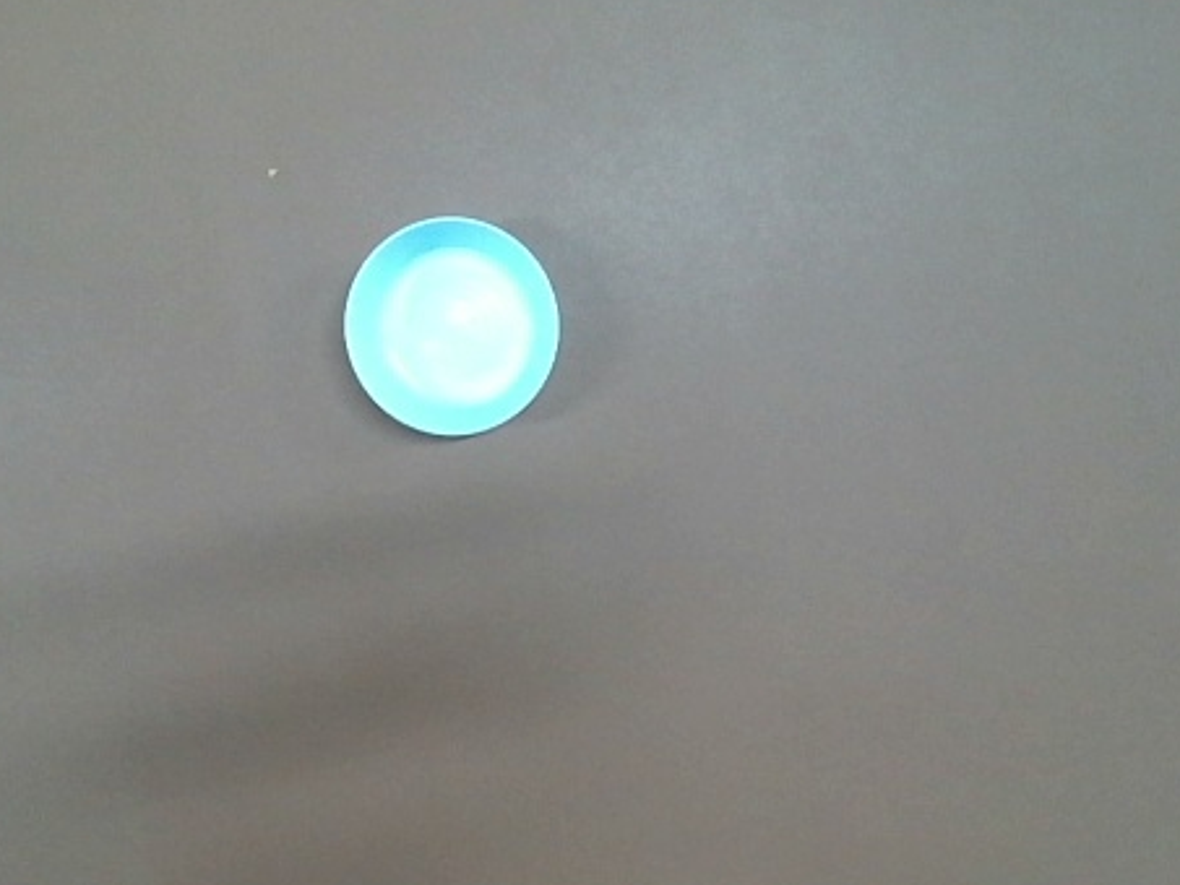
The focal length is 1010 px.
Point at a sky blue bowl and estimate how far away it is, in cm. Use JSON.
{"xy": [451, 313], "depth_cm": 59.6}
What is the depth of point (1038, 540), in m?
0.63
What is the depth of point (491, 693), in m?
0.65
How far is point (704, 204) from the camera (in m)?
0.59
